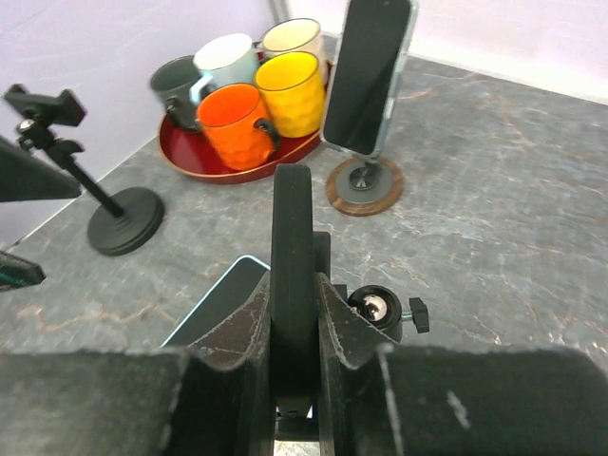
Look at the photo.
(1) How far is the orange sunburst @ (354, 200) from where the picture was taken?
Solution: not found
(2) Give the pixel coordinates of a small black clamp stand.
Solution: (113, 223)
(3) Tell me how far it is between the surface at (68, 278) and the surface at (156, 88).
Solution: 29.6cm
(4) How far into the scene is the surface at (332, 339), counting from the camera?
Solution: 8.2cm
